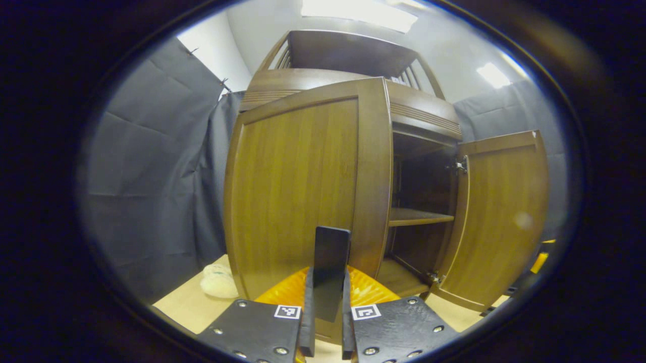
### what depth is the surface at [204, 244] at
34.0 in

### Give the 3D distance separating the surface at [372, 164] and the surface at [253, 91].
13.1 in

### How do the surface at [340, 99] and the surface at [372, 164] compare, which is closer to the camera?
The surface at [372, 164]

